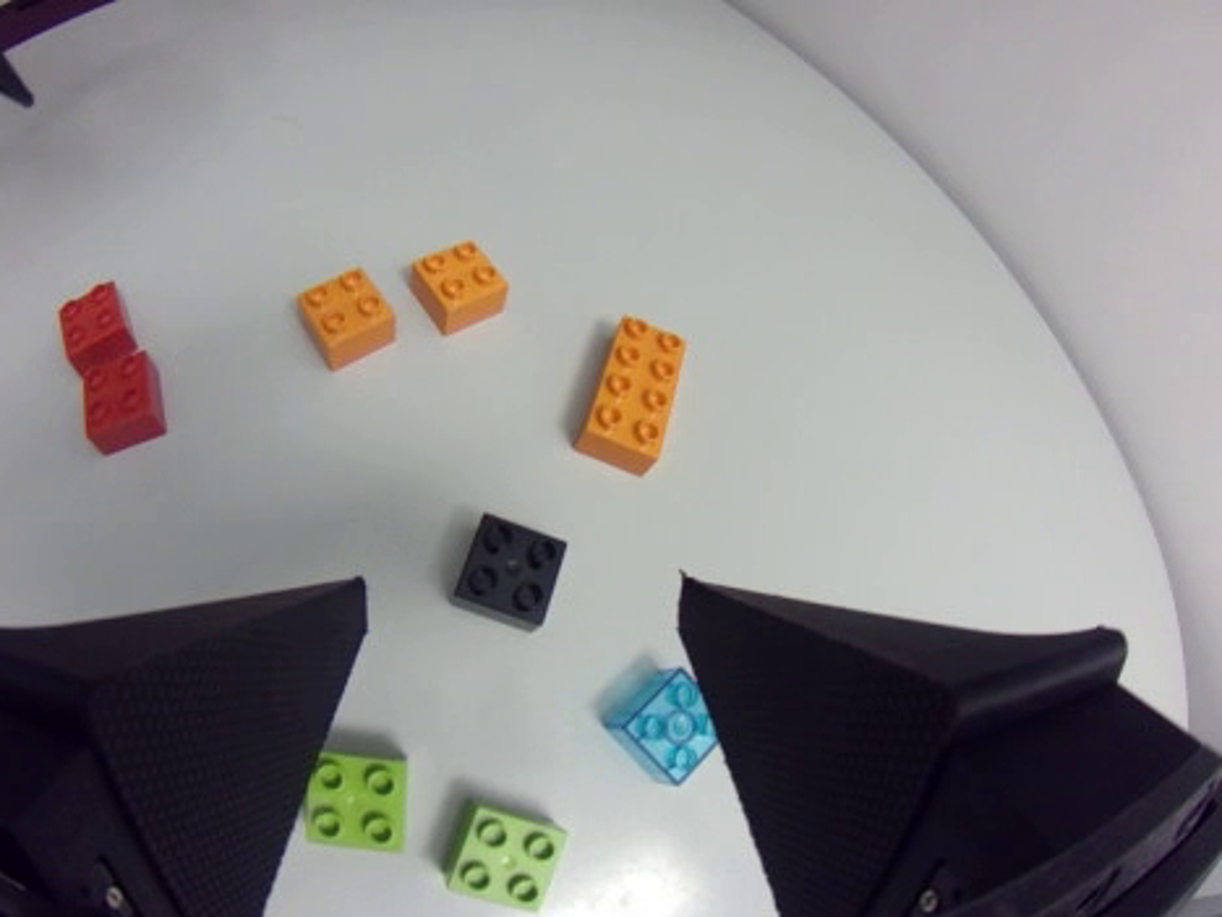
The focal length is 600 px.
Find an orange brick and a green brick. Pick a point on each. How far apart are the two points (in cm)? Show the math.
Orange brick: at (625, 419), depth ≈ 22.9 cm
Green brick: at (505, 858), depth ≈ 15.3 cm
Gap across the image ≈ 14.6 cm
Depth gap = 22.9 − 15.3 = 7.6 cm
Total distance = √(gap across the image² + depth gap²) = √(14.6² + 7.6²) = 16.5 cm
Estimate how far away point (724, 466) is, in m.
0.255
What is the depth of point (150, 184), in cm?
26.7
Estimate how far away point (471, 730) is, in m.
0.188
